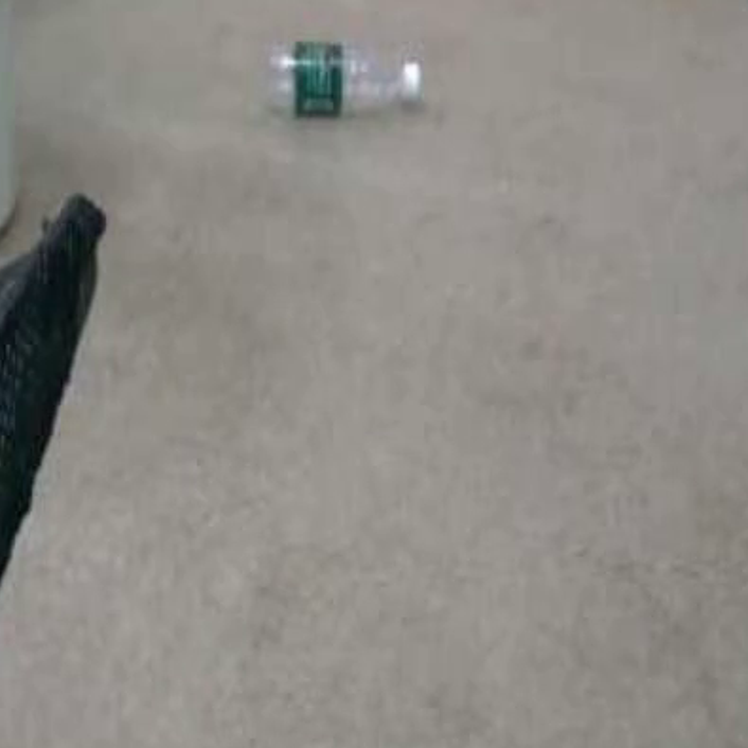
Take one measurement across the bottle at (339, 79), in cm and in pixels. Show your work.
True size ≈ 16.5 cm
Endpoints: (271, 79), (421, 79)
Size in the image = 421 − 271 = 150 px
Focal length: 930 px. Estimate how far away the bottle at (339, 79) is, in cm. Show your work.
Depth = focal length × true size / size in the image = 930 × 16.5 / 150 = 102.3 cm
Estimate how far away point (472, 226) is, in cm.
88.0
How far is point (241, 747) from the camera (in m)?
0.47
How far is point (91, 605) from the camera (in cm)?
53.0
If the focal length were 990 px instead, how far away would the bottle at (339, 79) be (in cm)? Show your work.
Depth = focal length × true size / size in the image = 990 × 16.5 / 150 = 108.9 cm
